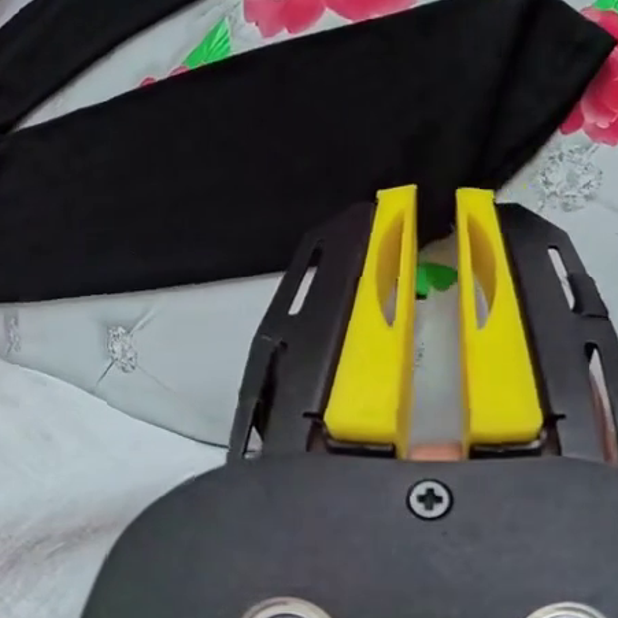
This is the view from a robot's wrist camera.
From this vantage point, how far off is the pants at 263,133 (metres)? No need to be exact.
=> Roughly 0.21 metres.
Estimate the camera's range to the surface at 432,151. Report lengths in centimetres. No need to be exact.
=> Roughly 17 centimetres.
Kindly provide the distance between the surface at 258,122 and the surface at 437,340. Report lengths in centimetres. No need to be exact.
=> Roughly 16 centimetres.
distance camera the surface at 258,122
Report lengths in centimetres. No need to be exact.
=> Roughly 21 centimetres.
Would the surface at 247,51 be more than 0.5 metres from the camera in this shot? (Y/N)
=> N.
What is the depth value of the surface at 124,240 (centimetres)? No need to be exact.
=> Roughly 28 centimetres.
